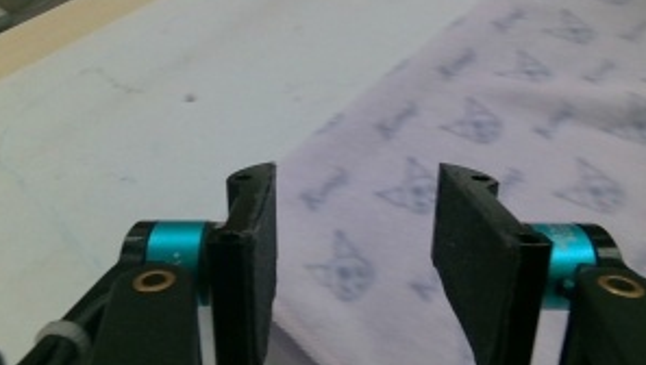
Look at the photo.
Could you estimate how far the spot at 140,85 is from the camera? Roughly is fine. 10 in.
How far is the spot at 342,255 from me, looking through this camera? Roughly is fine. 8 in.
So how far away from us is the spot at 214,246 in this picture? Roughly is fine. 3 in.
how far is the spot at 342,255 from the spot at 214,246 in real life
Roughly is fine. 5 in.
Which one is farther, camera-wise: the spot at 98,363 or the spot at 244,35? The spot at 244,35.
